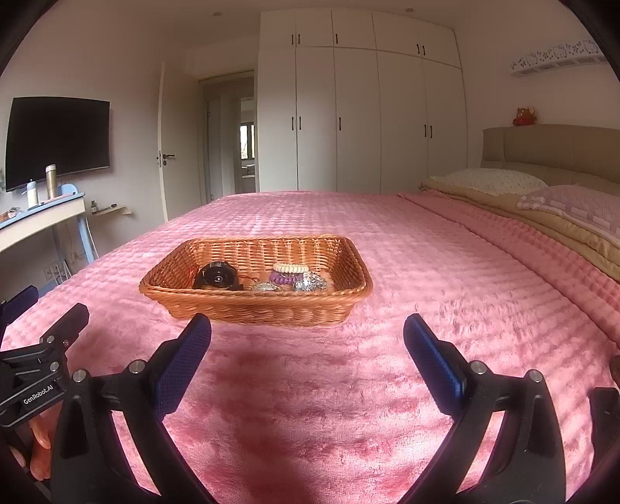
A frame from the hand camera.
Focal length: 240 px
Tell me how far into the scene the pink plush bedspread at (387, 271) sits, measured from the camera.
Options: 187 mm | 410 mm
410 mm
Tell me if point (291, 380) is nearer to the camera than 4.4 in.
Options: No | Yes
No
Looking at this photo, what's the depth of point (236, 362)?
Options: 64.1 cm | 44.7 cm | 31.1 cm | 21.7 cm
21.7 cm
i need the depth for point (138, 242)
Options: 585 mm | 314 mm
585 mm
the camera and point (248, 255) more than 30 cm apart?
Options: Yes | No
Yes
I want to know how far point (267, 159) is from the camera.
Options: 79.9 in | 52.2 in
79.9 in
